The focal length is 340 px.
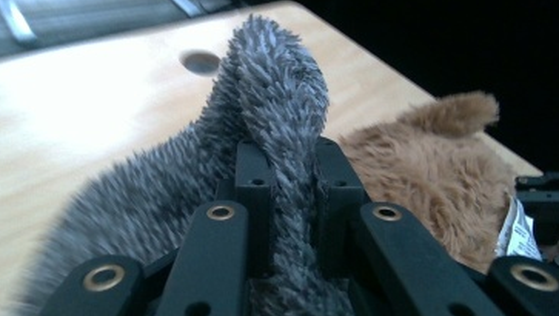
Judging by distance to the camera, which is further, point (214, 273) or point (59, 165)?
point (59, 165)

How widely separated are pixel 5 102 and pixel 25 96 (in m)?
0.017

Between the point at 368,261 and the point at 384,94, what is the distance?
16.28 inches

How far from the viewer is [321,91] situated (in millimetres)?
115

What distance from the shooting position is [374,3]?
1.170m

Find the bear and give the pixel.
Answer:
(430, 174)

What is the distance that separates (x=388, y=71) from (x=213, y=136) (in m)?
0.432

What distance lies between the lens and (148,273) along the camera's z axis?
0.066 meters

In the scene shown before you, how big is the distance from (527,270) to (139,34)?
0.451 metres

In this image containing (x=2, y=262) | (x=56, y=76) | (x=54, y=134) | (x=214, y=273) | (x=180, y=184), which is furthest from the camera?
(x=56, y=76)

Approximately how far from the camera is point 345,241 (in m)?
0.085

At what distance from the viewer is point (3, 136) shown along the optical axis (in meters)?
0.270

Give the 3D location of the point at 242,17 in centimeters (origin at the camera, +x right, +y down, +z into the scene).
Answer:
(-5.6, -21.0, 50.5)

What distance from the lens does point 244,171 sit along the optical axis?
0.090m

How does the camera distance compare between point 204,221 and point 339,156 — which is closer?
point 204,221

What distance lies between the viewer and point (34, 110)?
0.972ft

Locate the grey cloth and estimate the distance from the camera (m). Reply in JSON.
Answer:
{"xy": [276, 114], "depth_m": 0.103}

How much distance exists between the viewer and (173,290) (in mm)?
53

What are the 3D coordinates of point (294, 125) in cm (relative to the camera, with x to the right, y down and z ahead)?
(0.5, -1.0, 10.3)
